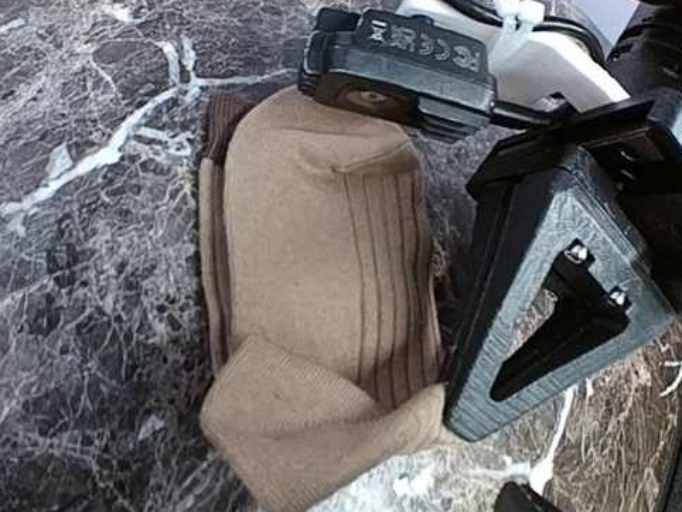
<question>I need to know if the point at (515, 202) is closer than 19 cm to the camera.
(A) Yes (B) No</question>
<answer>A</answer>
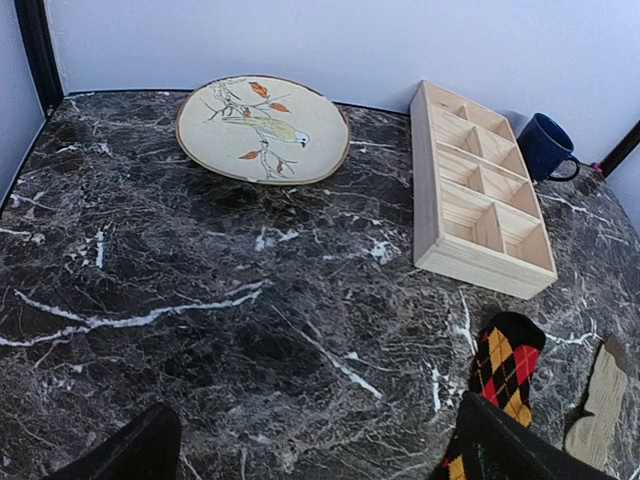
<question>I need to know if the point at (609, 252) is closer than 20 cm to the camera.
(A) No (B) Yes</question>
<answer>A</answer>
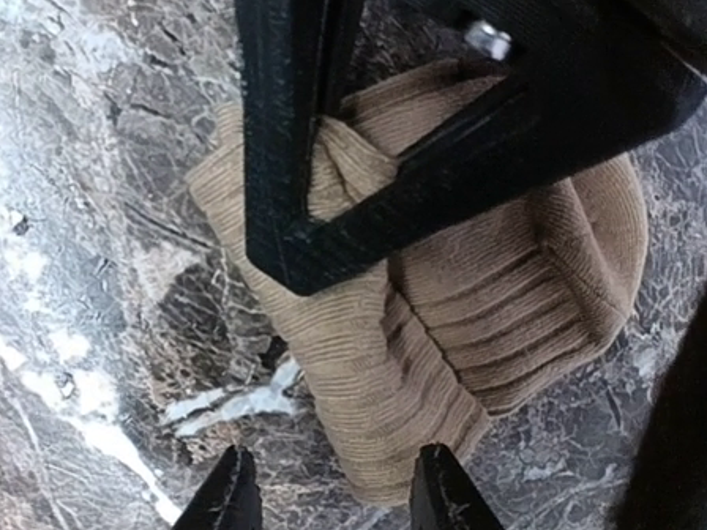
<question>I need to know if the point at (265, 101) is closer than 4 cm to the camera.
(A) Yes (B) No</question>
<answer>B</answer>
